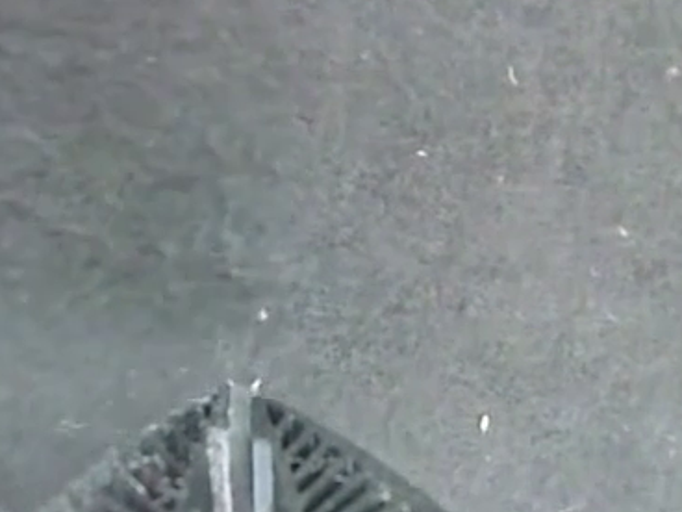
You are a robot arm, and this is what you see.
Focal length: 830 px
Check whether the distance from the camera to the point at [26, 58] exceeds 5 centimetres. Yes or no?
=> Yes.
